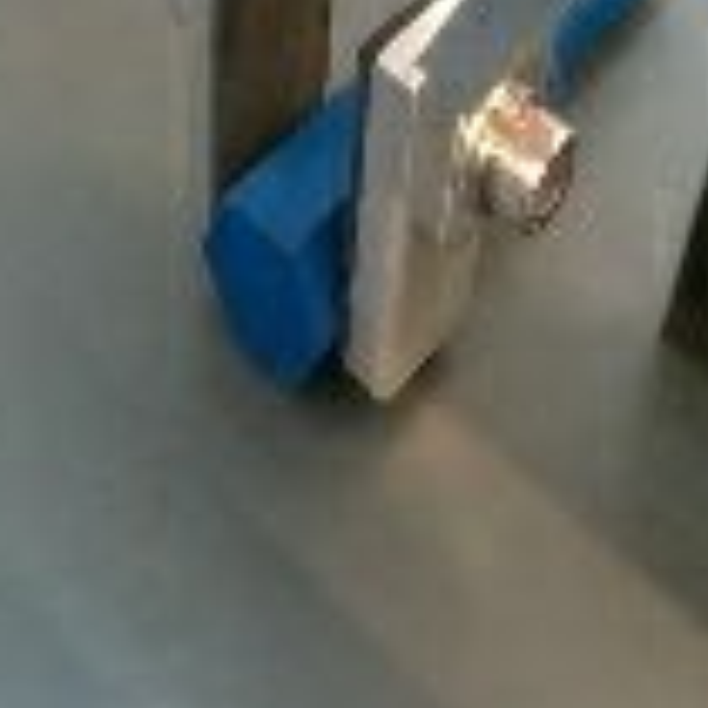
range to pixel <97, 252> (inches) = 6
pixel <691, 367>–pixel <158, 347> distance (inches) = 3
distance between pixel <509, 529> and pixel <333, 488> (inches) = 1
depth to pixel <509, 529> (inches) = 5
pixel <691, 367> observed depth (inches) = 6
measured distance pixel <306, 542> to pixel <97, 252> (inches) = 2
